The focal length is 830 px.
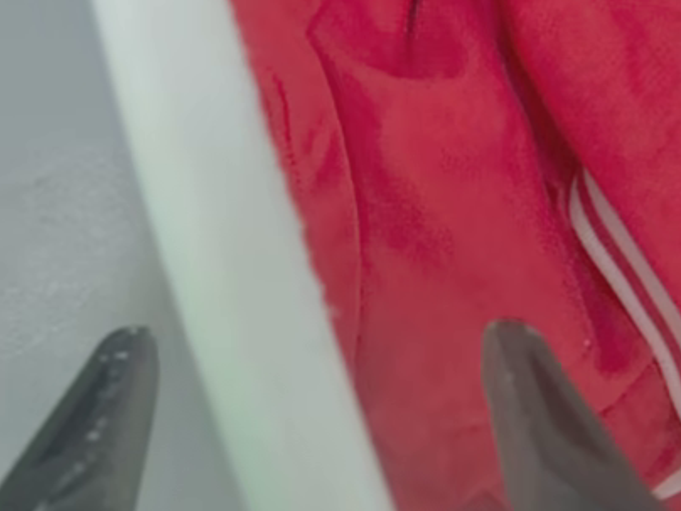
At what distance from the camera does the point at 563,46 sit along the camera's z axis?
189 mm

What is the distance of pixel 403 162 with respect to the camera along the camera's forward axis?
0.617 feet

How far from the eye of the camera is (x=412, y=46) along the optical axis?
0.659ft

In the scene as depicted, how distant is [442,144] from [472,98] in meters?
0.013

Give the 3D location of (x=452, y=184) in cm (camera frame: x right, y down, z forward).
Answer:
(2.5, -1.6, 19.0)

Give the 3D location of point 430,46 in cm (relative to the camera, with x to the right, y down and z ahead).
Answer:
(2.2, -5.0, 20.1)

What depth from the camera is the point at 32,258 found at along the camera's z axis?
313 millimetres

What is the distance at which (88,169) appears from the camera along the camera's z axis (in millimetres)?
316

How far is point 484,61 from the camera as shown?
19.7 cm

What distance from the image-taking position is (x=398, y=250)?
7.18 inches

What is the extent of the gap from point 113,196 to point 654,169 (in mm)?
205

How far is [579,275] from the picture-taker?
7.62 inches

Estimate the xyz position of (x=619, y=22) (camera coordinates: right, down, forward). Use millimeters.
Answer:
(63, -52, 188)

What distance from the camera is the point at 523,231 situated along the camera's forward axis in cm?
19.1
